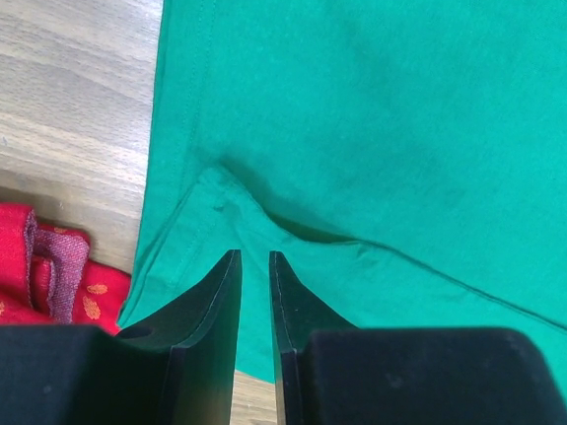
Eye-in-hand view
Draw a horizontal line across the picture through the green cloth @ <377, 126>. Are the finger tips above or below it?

Below.

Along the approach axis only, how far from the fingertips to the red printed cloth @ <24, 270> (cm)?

Approx. 3.2 cm.

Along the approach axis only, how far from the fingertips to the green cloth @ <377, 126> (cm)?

Approx. 8.5 cm.

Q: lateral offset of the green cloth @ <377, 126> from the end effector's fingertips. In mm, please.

Right: 63 mm.

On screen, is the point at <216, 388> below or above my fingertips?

Below.

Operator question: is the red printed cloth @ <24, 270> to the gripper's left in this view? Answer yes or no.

Yes.

